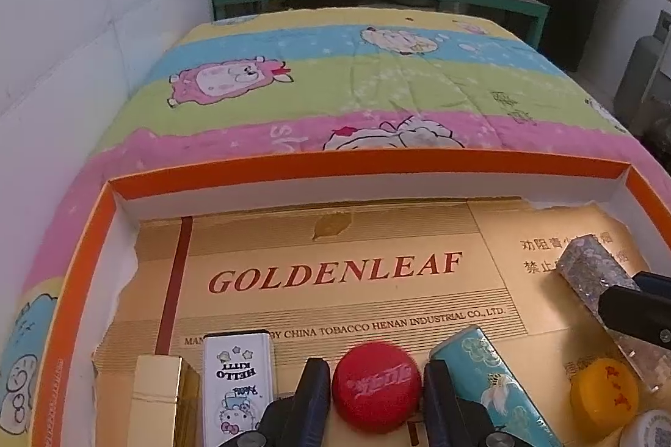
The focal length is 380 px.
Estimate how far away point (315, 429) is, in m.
0.097
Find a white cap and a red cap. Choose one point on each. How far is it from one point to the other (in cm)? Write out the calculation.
White cap: pixel (652, 439), depth ≈ 10.8 cm
Red cap: pixel (374, 381), depth ≈ 11.7 cm
Offset across the image ≈ 11.3 cm
Depth offset = 11.7 − 10.8 = 0.9 cm
Straight-line distance = √(offset across the image² + depth offset²) = √(11.3² + 0.9²) = 11.3 cm
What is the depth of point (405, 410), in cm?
11.7
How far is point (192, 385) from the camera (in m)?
0.115
